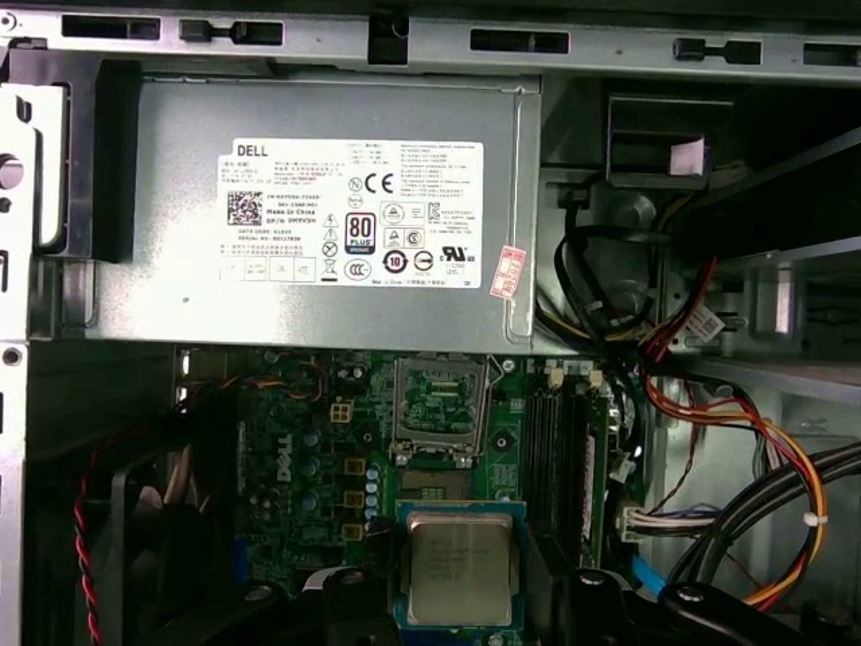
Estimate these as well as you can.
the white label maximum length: 7.6 cm
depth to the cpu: 15.0 cm
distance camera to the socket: 29.9 cm
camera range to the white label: 15.5 cm
